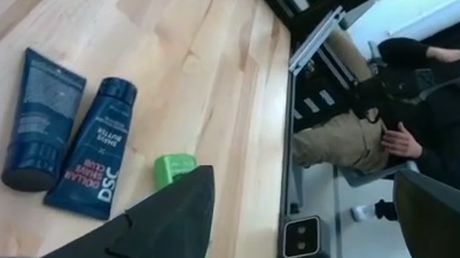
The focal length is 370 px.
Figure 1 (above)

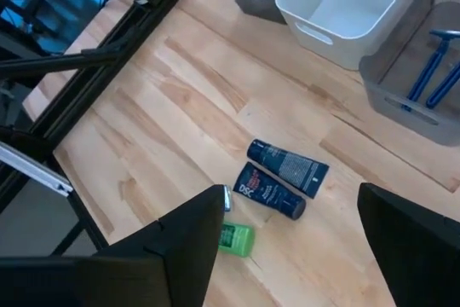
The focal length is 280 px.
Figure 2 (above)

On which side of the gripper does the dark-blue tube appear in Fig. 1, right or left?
left
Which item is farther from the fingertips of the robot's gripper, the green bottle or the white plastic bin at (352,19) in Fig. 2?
white plastic bin
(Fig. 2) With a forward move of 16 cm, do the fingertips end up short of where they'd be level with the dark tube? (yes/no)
yes
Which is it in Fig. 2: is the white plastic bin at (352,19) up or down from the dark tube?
up
